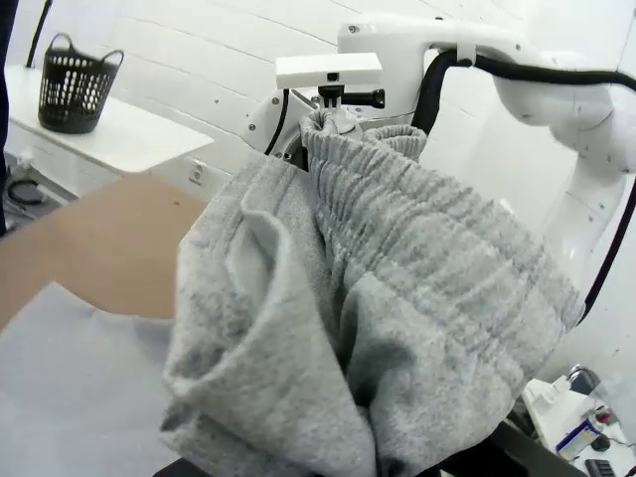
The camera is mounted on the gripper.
Between pixel (88, 29) and pixel (614, 336), the one more in the foreground is pixel (88, 29).
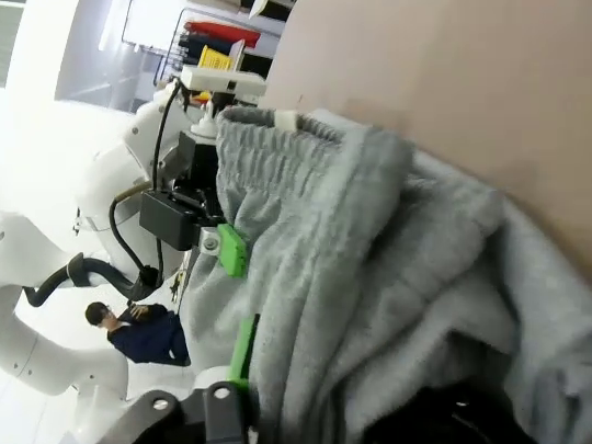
Between pixel (560, 334) and pixel (67, 143), the one more in the foreground is pixel (560, 334).
